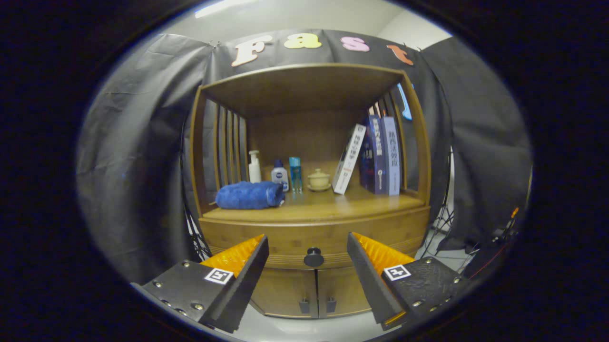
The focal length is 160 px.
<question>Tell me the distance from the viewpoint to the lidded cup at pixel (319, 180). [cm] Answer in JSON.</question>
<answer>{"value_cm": 53.0}</answer>
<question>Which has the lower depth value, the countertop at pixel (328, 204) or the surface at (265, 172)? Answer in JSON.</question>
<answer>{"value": "countertop at pixel (328, 204)"}</answer>
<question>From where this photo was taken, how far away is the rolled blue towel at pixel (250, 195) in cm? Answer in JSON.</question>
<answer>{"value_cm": 35.5}</answer>
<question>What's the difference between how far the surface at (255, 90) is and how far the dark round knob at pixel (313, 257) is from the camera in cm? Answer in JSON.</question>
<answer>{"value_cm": 13.4}</answer>
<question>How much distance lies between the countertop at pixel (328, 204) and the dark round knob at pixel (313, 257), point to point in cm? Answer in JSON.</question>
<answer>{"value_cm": 16.8}</answer>
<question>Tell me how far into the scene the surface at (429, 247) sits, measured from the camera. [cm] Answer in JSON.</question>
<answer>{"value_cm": 79.8}</answer>
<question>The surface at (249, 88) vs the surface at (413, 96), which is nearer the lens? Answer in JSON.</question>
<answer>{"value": "surface at (413, 96)"}</answer>
